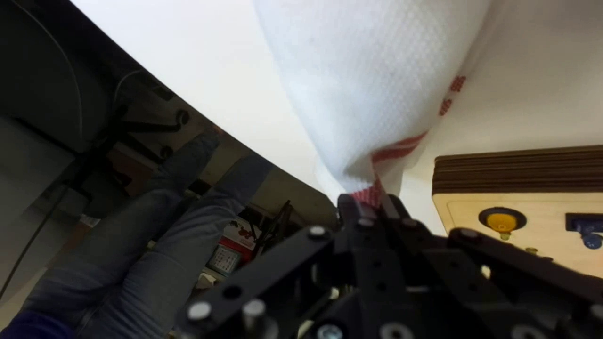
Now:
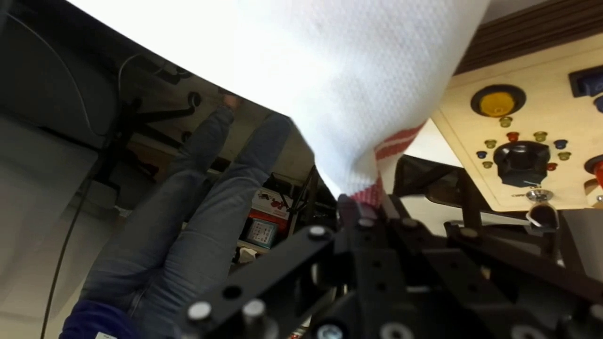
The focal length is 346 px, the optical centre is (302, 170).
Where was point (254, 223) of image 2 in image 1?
[218, 249]
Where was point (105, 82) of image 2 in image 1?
[101, 90]
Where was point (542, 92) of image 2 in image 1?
[541, 221]
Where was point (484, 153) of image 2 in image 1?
hidden
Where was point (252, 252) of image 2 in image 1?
[211, 279]
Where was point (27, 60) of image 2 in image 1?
[25, 54]
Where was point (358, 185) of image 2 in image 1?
moved
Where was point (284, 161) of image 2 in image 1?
[260, 191]
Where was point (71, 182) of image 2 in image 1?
[39, 182]
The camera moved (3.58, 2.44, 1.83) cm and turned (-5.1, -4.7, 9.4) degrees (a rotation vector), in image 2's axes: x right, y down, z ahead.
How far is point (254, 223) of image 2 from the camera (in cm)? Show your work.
In image 1: (218, 249)
Lens distortion: small
Corrected for the turn = (218, 249) rotated by (5.1, 4.7, -9.4) degrees = (260, 226)
Parallax in x = 260 - 254 = 6 px, too small to triangulate
Depth: about 206.3 cm
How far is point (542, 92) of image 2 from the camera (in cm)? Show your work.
In image 1: (541, 221)
Lens distortion: small
Corrected for the turn = (541, 221) rotated by (5.1, 4.7, -9.4) degrees = (587, 148)
Parallax in y = 148 - 92 = 56 px
Pixels from centre = 148 - 170 = -22 px
Depth = (focal length * move down - pixels from centre * move ahead) / parallax = (346 * 2.44 - (-22) * 1.83) / 56 = (844.24 - (-40.26)) / 56 = 884.5 / 56 = 15.8 cm
